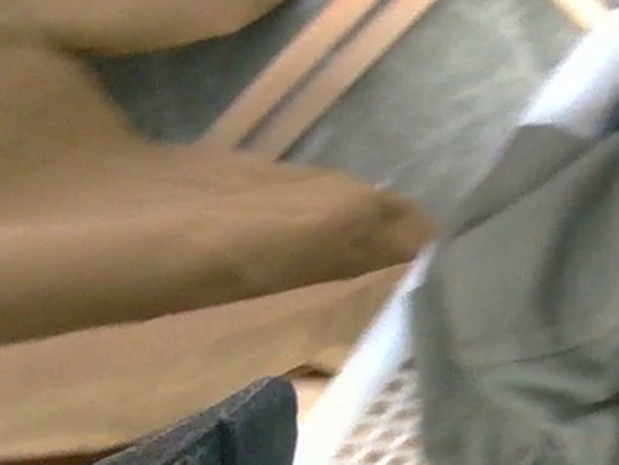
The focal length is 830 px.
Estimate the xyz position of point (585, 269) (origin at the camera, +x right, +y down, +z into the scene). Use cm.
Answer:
(7.1, 0.9, 20.6)

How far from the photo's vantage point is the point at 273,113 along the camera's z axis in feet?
1.542

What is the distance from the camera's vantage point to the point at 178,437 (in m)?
0.117

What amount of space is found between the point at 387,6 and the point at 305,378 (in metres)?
0.221

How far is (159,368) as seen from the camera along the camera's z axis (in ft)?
0.828

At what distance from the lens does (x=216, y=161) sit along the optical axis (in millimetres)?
415

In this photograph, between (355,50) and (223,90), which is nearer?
(355,50)

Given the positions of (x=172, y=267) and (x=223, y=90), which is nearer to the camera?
(x=172, y=267)

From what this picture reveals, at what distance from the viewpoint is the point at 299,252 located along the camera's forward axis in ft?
1.109

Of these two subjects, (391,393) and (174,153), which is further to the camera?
(174,153)

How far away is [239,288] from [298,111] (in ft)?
0.591

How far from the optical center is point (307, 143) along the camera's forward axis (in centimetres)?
48.4

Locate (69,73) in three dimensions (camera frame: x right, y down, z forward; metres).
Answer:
(-0.099, -0.067, 0.397)

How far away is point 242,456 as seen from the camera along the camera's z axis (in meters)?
0.123

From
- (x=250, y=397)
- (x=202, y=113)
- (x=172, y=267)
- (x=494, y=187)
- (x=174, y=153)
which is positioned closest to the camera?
(x=250, y=397)

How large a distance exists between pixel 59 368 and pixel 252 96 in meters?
0.248

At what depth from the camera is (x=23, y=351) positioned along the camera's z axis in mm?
233

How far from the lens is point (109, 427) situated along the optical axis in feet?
0.814

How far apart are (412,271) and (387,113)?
174mm

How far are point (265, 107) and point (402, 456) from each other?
0.212 metres

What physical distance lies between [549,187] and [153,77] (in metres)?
0.338

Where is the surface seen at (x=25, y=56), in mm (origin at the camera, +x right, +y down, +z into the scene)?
(-107, -68, 369)

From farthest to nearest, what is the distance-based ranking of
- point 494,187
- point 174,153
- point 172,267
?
point 174,153
point 172,267
point 494,187
